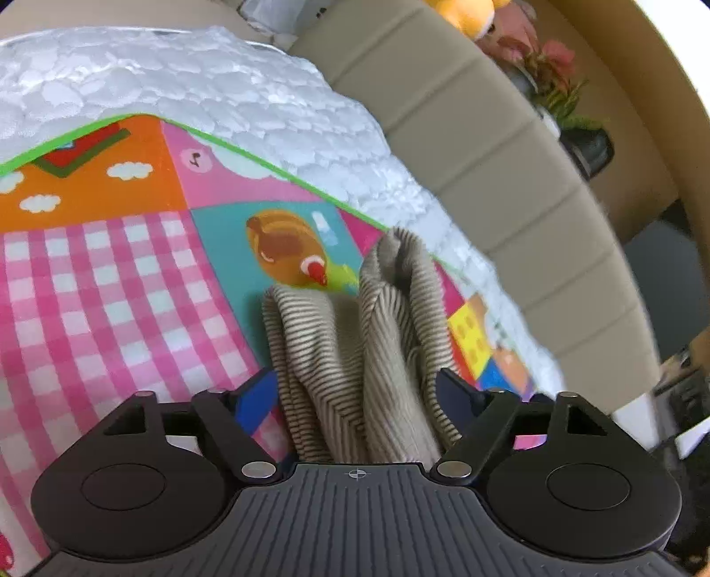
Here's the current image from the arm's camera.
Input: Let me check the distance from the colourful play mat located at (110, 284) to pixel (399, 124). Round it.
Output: Just about 70 cm.
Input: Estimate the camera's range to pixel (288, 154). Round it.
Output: Close to 39 cm.
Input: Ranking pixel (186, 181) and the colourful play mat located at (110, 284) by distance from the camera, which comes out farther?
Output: Pixel (186, 181) is farther.
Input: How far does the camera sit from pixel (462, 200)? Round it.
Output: About 72 cm from the camera.
